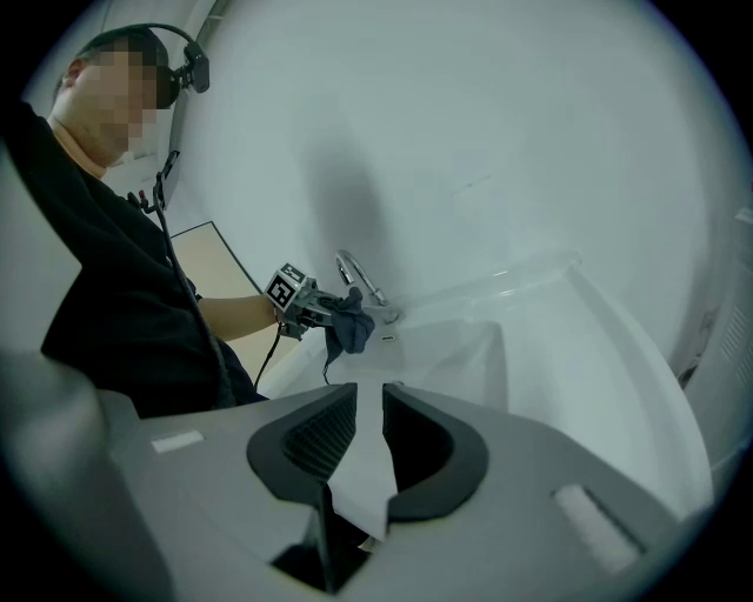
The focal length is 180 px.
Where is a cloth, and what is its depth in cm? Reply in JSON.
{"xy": [348, 333], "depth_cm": 36.5}
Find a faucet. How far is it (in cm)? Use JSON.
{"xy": [388, 316], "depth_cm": 53.2}
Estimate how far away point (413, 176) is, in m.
0.369
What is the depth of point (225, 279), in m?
0.945
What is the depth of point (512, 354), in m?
0.250
